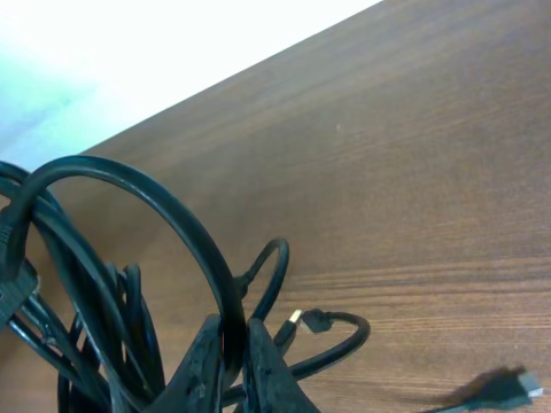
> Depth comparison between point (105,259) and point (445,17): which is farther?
point (105,259)
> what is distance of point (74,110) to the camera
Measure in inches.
29.0
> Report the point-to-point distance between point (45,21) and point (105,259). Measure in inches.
15.8
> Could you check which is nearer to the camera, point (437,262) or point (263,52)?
point (437,262)
